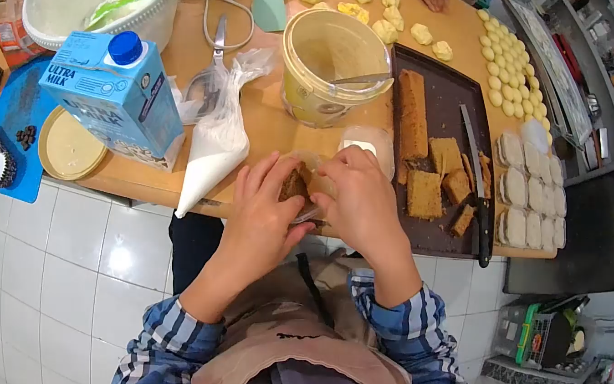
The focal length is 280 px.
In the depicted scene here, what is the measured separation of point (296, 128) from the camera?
38.9cm

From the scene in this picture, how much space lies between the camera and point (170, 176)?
1.092 ft

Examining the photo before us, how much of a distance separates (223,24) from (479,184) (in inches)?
20.56

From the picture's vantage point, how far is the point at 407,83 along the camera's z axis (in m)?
0.410

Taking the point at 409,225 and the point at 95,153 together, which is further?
the point at 409,225

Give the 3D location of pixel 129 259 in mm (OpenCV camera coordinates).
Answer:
(-667, 273, 894)

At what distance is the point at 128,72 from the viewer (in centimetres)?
15.3

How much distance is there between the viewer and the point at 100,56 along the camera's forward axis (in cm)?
15.0

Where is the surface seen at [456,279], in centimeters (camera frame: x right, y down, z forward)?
(77.6, 44.4, 123.4)

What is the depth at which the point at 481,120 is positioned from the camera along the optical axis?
492mm

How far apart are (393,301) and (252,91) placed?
1.089 ft

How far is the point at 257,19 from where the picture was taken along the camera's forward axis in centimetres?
40.4

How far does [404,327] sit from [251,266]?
0.184 meters

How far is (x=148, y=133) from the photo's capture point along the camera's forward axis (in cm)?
20.9

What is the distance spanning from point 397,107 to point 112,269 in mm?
1083

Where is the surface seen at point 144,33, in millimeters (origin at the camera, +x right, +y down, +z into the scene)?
(-169, -172, 227)

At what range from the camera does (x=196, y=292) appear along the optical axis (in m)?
0.279

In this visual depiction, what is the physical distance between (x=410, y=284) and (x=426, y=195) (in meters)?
0.176

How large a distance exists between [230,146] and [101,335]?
1.091 m
